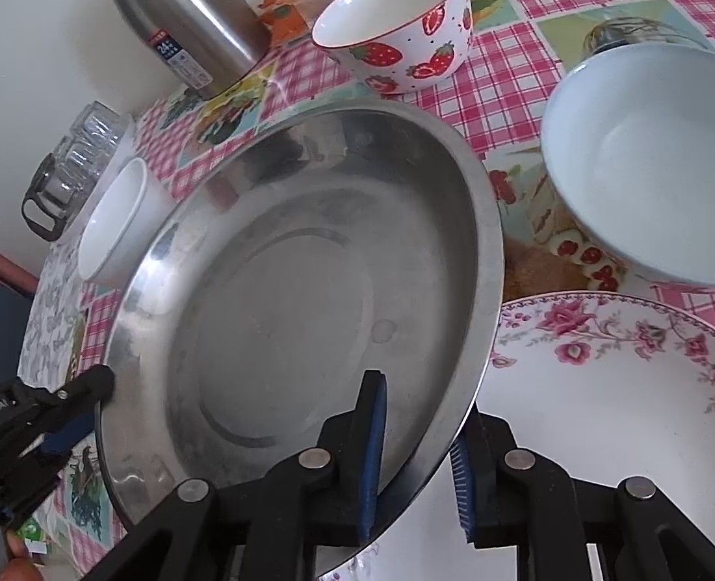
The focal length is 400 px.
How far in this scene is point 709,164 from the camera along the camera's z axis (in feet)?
0.36

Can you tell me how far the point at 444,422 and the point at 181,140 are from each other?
455 mm

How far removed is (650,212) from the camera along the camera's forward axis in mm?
123

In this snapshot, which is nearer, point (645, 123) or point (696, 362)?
point (696, 362)

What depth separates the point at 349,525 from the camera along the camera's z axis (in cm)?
6.9

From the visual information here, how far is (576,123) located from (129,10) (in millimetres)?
482

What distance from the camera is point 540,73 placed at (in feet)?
0.66

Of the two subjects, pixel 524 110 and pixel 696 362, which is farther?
pixel 524 110

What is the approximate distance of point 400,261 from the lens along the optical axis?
0.17 metres

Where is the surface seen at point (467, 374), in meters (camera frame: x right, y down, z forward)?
(0.027, 0.021, 0.097)

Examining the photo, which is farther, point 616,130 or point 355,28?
point 355,28

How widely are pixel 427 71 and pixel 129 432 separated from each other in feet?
0.91

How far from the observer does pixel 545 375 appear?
5.41 inches

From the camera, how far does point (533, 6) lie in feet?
0.75

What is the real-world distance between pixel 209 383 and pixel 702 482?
0.755ft

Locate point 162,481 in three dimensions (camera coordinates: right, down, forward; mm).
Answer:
(-106, 100, 177)

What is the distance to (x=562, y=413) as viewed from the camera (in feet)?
0.43

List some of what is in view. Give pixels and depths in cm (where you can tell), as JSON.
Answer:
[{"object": "pale blue bowl", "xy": [688, 162], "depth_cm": 11.7}, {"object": "strawberry bowl", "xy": [402, 19]}, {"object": "white bowl", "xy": [116, 221]}, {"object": "flowered plate", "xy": [628, 436], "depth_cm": 11.4}, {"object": "steel plate", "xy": [283, 288], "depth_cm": 20.0}, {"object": "steel thermos", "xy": [173, 7], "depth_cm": 32.7}]
